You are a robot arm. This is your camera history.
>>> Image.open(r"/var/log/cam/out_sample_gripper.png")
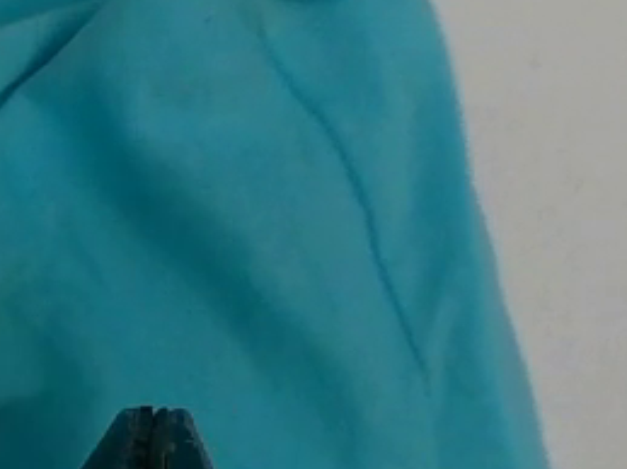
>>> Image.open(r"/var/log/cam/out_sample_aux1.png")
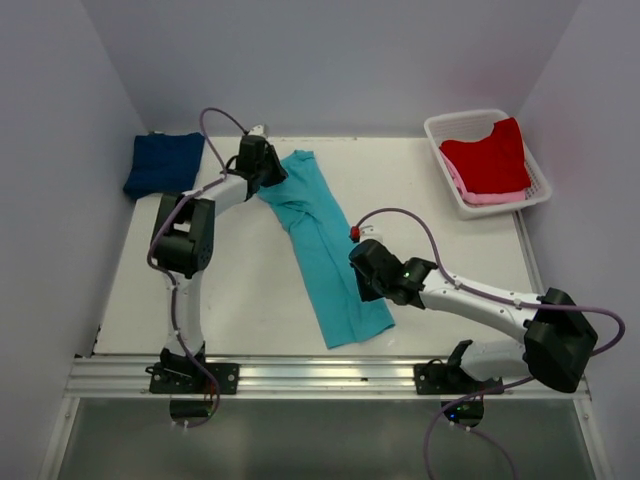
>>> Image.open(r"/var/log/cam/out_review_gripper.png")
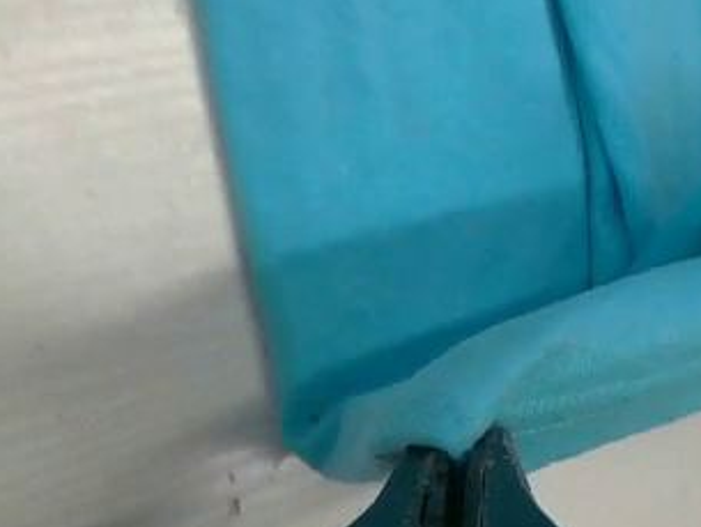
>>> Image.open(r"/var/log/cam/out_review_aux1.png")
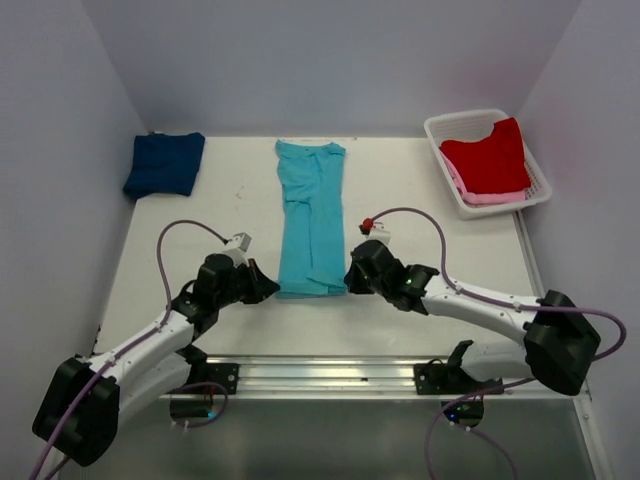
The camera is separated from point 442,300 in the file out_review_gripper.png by 20.4 centimetres.
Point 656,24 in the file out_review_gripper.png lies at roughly 23.3 centimetres from the camera.
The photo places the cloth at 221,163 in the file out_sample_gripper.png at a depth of 17.7 centimetres.
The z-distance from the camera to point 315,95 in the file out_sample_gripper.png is 19.2 centimetres.
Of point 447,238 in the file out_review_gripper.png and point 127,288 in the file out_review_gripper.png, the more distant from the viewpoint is point 447,238 in the file out_review_gripper.png.
